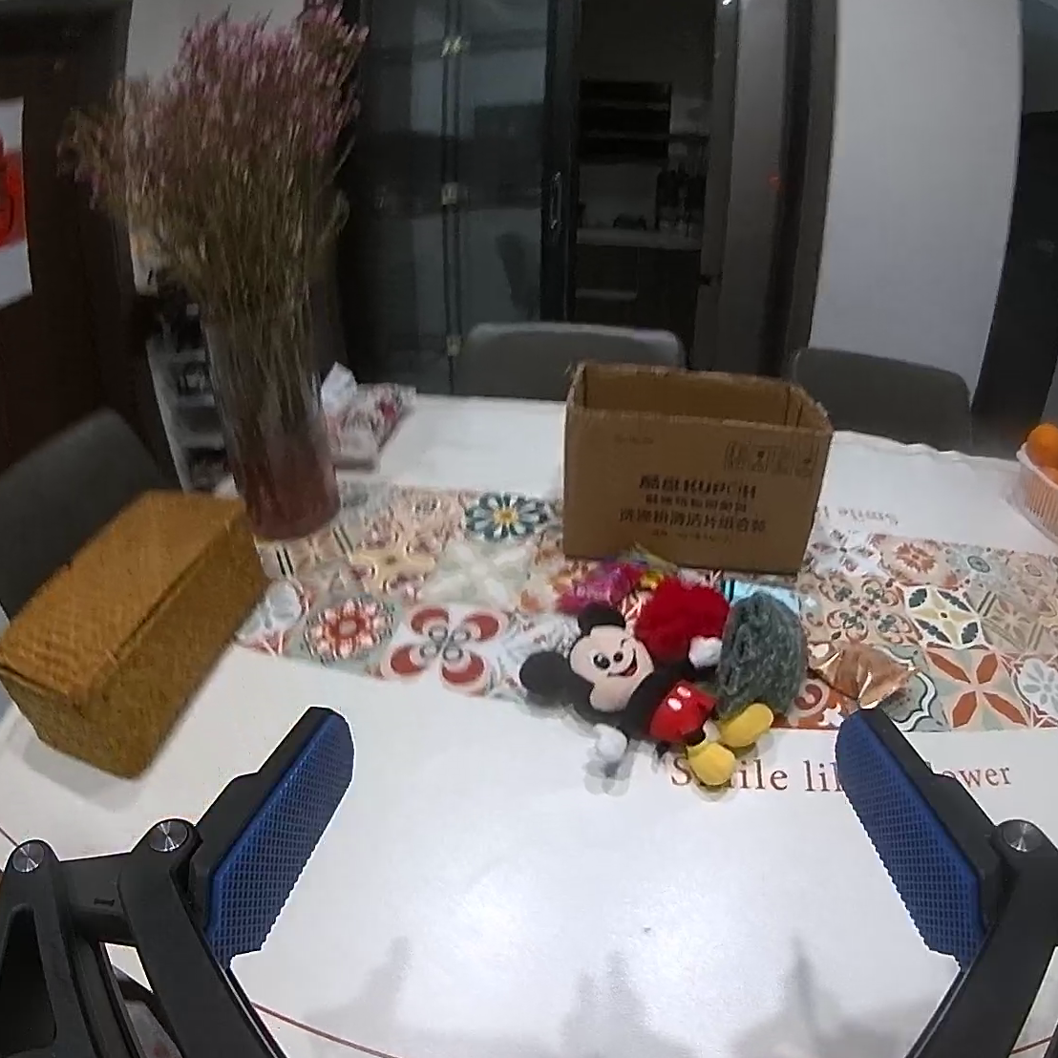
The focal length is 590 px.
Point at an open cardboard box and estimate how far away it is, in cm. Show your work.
Location: (690, 464)
Endpoints: (563, 455), (822, 481)
Apparent size = √((822 - 563)² + (481 - 455)²) = 260 px
True size ≈ 22.8 cm
Distance = focal length × true size / apparent size = 590 × 22.8 / 260 = 51.7 cm
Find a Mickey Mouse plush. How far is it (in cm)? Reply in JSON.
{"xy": [628, 684], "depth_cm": 38.3}
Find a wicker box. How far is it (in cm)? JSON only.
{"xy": [132, 614], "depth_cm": 33.1}
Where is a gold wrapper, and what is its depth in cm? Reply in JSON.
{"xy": [864, 671], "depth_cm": 40.7}
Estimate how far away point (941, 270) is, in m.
1.342
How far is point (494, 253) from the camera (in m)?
1.626
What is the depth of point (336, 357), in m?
1.788
